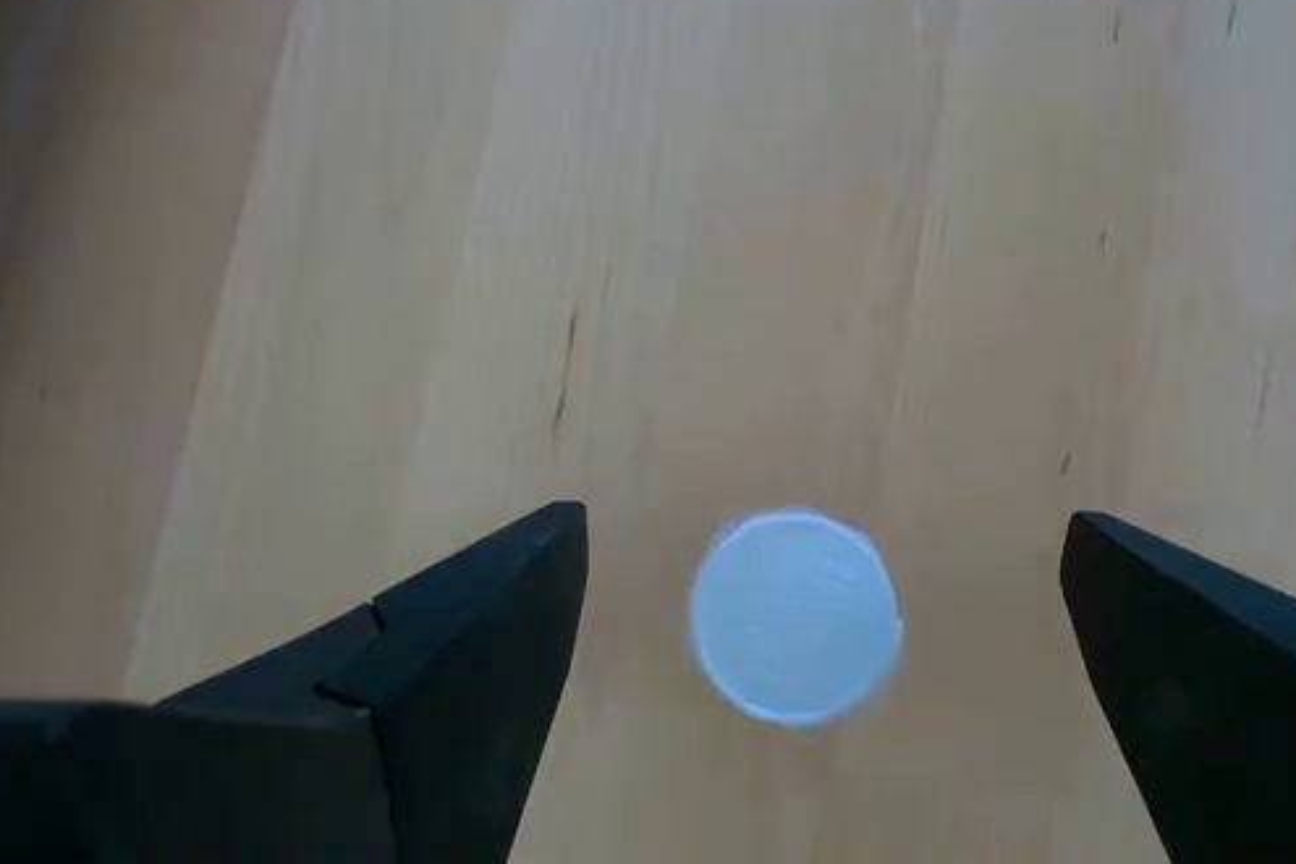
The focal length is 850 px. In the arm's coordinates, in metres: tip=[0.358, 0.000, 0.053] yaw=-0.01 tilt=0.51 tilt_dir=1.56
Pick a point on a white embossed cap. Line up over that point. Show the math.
White embossed cap: pixel (792, 593)
Where the gripper would land: (829, 547)
Error right in the image ≈ -0.005 m
Error up in the image ≈ -0.006 m
Image right, in the arm's axes = (cos(yaw), sin(yaw)) = (cos(-0.01), sin(-0.01)) = (1.000, -0.010)
Image up, in the arm's axes = (-sin(yaw), cos(yaw)) = (0.010, 1.000)
Move = error right × image right + error up × image up = -0.005 × (1.000, -0.010) + (-0.006) × (0.010, 1.000) = (-0.005, -0.006) m
New position = tip + move = (0.358, 0.000) + (-0.005, -0.006) = (0.353, -0.006) m
Distance to move = √((-0.005)² + (-0.006)²) = 0.008 m
Lined up before the move (within 0.02 m)? 0.008 < 0.02, so yes
